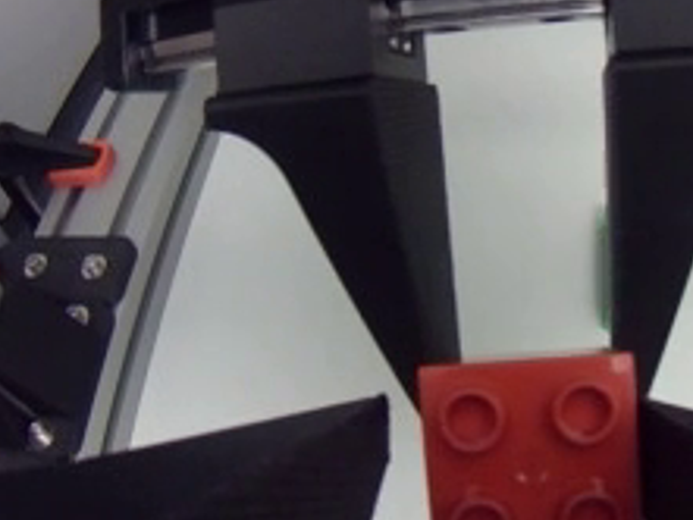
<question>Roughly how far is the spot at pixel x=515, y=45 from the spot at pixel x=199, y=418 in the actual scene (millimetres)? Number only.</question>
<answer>308</answer>
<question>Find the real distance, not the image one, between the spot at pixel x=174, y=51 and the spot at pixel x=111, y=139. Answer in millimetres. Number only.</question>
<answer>296</answer>
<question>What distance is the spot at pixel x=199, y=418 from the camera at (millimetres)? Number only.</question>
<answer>339</answer>
